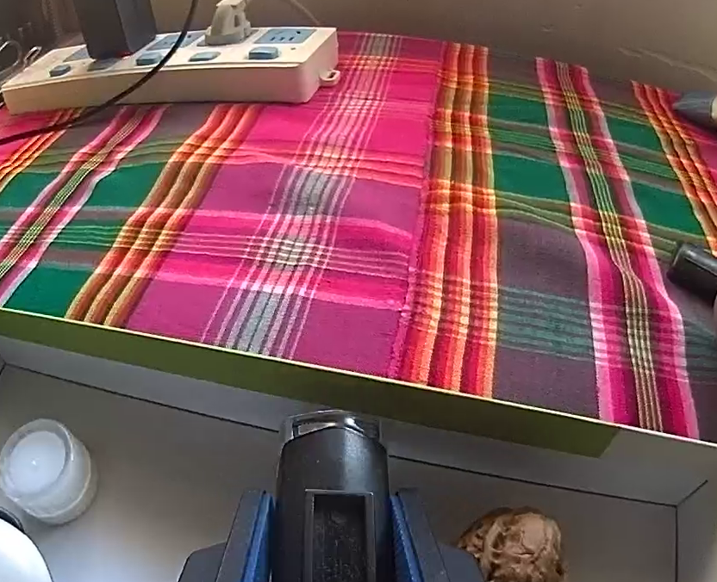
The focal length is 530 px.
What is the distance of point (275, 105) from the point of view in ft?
0.973

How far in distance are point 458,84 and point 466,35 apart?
0.147m

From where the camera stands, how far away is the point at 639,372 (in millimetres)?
165

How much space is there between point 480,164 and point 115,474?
0.687 ft

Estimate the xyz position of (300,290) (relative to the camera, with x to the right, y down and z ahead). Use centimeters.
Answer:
(-2.1, 0.0, 19.0)

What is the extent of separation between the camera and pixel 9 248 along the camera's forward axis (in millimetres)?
220

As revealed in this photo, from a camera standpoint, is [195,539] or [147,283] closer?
[195,539]

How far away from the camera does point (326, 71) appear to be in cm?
32.0

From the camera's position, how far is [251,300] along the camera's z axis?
7.36 inches

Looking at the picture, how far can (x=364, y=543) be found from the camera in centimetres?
9.8

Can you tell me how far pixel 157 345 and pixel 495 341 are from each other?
0.108m

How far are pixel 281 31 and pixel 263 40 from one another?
21mm

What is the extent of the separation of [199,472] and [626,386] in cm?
13.9

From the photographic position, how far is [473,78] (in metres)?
0.328

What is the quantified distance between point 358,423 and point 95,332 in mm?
77

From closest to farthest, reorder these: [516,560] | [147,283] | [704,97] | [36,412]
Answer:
[516,560] → [36,412] → [147,283] → [704,97]

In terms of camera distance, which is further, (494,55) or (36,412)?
(494,55)

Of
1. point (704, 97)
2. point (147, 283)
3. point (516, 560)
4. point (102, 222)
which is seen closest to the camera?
point (516, 560)

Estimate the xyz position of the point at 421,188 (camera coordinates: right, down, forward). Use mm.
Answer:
(28, -46, 235)

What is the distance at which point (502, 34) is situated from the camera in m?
0.416

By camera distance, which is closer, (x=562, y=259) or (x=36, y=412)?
(x=36, y=412)

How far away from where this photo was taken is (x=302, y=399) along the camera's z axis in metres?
0.131

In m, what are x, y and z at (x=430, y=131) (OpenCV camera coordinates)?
(0.039, -0.086, 0.274)
